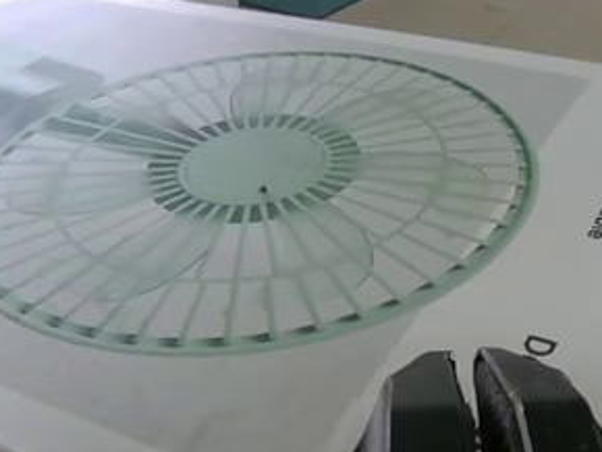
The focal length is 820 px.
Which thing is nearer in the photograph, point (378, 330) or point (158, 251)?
point (378, 330)

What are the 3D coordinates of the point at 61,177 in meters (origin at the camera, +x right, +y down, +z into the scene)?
(-0.045, -0.009, 0.167)

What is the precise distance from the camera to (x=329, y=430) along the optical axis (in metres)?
0.102

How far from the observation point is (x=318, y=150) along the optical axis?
16.6 cm

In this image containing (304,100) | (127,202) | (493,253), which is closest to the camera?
(493,253)

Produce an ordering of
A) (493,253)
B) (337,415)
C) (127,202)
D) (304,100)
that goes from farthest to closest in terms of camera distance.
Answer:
1. (304,100)
2. (127,202)
3. (493,253)
4. (337,415)

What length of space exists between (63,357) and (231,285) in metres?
0.027

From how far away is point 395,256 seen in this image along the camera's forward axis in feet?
0.436

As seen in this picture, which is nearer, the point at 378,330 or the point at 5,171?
the point at 378,330

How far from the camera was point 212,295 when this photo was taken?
0.129 meters

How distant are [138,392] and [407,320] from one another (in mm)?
39

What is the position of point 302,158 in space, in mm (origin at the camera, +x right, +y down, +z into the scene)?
(1, -13, 164)

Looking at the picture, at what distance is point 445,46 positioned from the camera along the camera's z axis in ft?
0.673

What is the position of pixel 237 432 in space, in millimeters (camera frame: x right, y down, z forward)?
(-8, 26, 104)

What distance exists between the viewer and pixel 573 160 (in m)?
0.153

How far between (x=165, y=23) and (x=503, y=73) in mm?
96

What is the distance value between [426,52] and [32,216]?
3.94 inches

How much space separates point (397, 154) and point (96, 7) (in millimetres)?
126

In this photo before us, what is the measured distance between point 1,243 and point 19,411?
4.5 centimetres

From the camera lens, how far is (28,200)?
0.161 metres

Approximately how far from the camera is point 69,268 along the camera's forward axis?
0.140 m

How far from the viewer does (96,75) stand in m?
0.208

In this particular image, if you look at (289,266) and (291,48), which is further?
(291,48)
